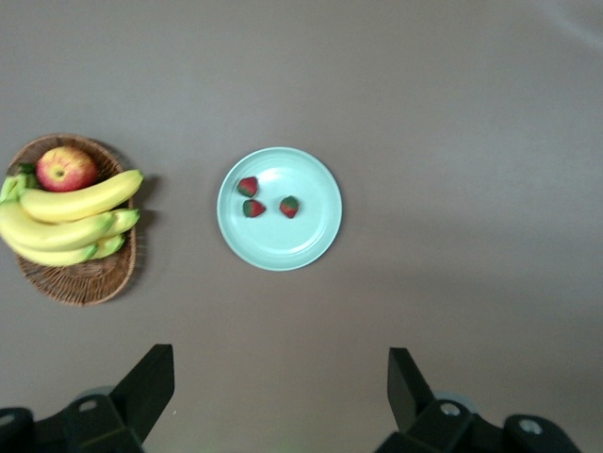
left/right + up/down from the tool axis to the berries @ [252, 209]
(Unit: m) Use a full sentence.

Depth aside, aligning with the berries @ [252, 209] needs a move of 0.073 m to the left and 0.059 m up.

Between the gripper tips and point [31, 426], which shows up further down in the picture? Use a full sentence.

Point [31, 426] is further down in the picture.

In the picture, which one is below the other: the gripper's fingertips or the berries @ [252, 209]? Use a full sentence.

In the picture, the gripper's fingertips are below the berries @ [252, 209].

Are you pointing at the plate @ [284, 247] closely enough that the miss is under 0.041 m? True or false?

true

